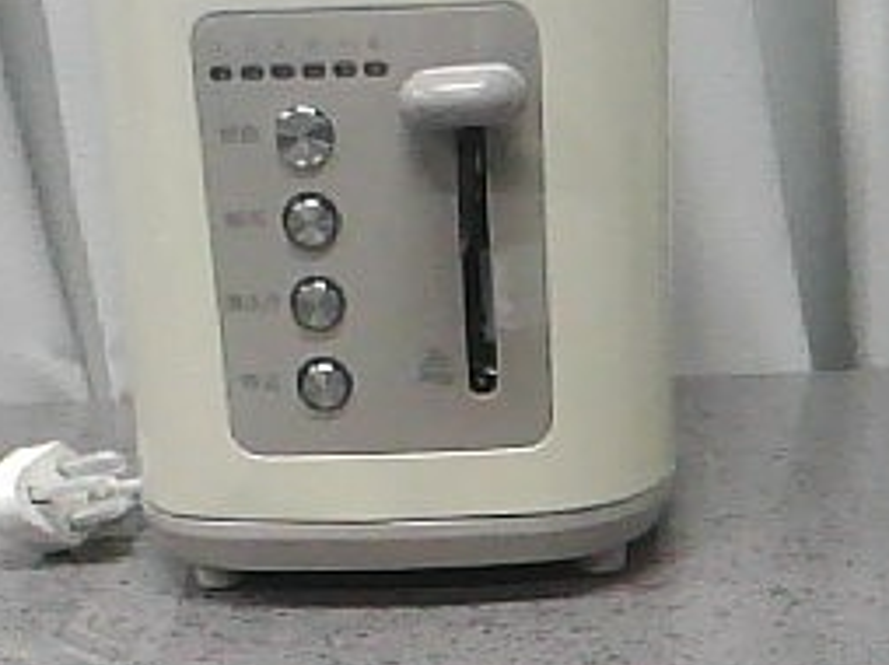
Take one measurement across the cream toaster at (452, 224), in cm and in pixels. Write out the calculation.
Actual size ≈ 14.0 cm
Edge pixels: (116, 236), (665, 218)
Apparent size = √((665 − 116)² + (236 − 218)²) = 549 px
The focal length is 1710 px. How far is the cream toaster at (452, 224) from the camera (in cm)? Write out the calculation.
Distance = focal length × actual size ÷ apparent size = 1710 × 14.0 ÷ 549 = 43.6 cm
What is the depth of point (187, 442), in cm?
44.5
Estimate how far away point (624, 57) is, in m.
0.42
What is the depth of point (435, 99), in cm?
39.1
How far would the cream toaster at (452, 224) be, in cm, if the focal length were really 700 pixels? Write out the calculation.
Distance = focal length × actual size ÷ apparent size = 700 × 14.0 ÷ 549 = 17.9 cm
